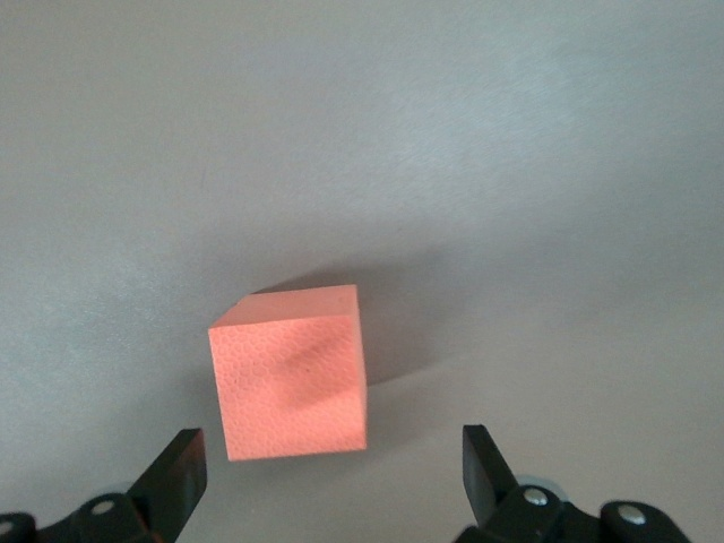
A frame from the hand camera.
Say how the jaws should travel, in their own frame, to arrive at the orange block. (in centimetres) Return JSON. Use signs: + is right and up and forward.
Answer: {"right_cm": -2.0, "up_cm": 2.9, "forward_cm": 1.3}
